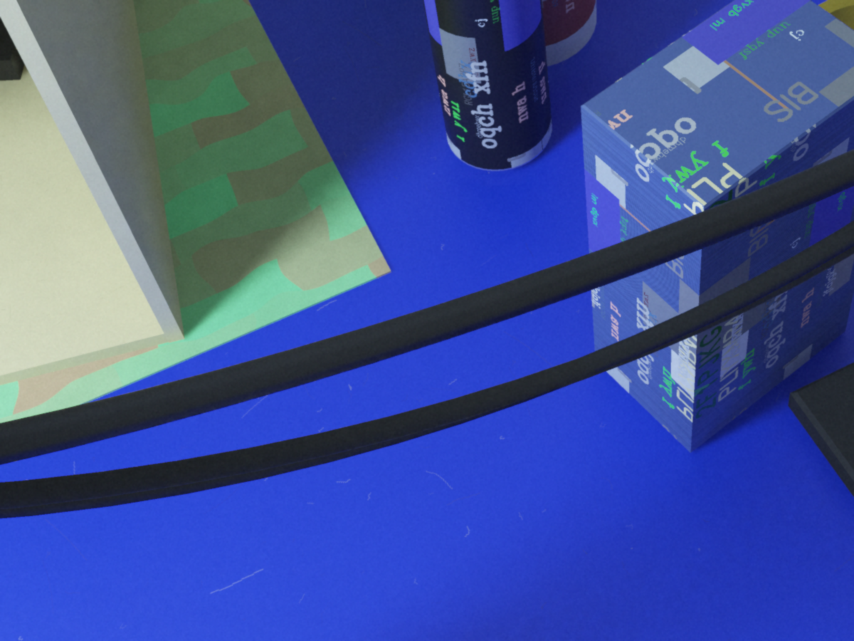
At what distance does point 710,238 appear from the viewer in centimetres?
40.6

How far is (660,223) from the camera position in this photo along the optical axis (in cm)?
51.4

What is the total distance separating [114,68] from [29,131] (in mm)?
101

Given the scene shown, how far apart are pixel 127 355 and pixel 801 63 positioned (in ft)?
1.126

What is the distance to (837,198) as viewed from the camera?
1.785 feet

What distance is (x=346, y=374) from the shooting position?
2.192 ft

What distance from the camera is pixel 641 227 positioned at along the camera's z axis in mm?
529

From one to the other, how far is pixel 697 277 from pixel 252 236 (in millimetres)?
273

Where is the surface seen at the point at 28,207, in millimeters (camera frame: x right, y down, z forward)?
(-201, -57, 736)

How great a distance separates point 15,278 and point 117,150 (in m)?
0.115

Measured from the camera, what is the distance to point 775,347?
23.84 inches

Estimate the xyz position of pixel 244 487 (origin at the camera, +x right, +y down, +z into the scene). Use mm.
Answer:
(-81, 74, 643)

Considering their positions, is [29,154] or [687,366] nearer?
[687,366]

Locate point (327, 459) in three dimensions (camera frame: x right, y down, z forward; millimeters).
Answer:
(-28, 39, 410)

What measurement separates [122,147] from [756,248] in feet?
0.946

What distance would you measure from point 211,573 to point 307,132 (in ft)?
0.799

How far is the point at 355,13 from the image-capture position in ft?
2.604

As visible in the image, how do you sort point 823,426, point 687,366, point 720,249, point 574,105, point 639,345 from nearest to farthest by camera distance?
point 639,345
point 720,249
point 687,366
point 823,426
point 574,105

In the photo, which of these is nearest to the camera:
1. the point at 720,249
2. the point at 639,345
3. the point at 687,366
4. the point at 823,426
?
the point at 639,345

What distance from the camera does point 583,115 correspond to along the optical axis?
514 millimetres

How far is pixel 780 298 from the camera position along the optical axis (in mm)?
573

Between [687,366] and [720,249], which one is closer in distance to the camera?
[720,249]
